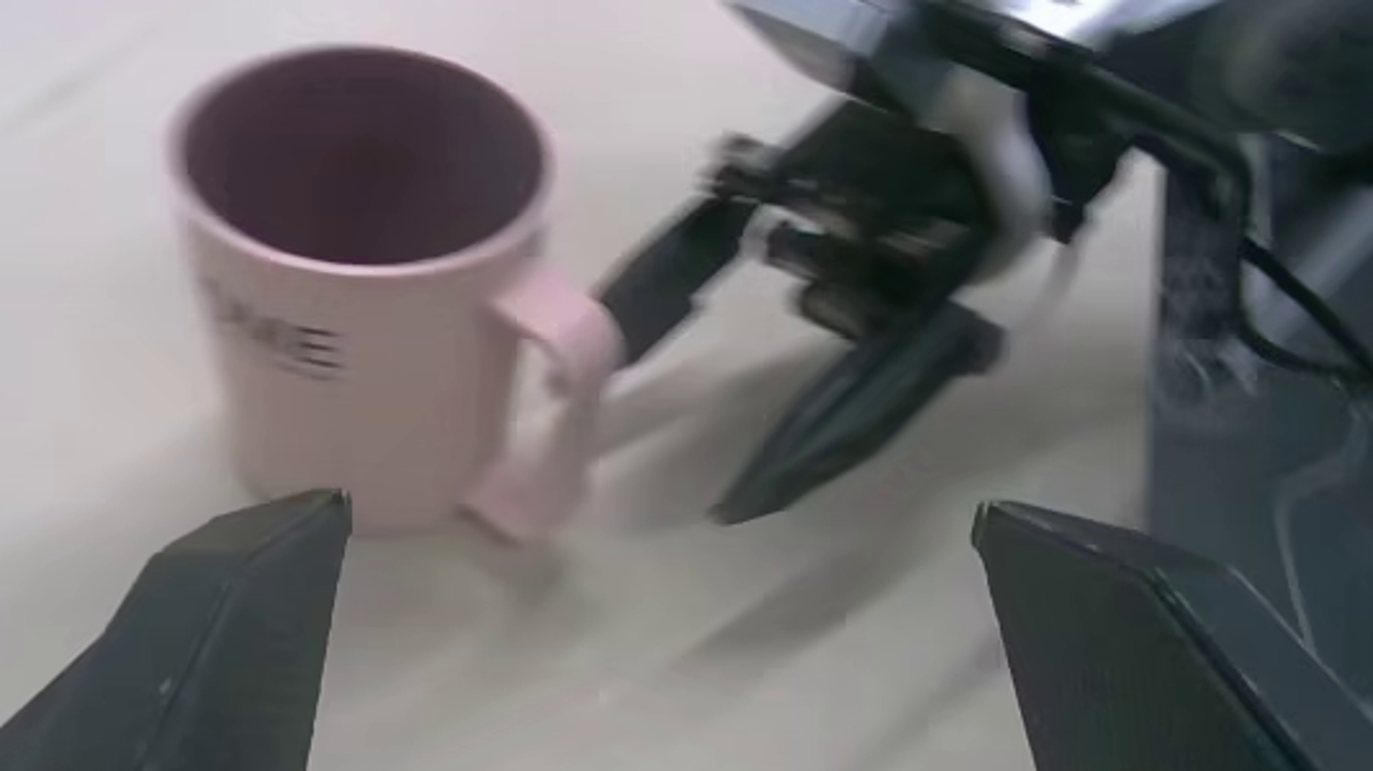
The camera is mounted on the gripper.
Wider than 0.1 m? I mean the mug. (Y/N)
Answer:
N
How big is the mug along its longest side, in meters? No need to be exact. Leave out the unit.
Answer:
0.11
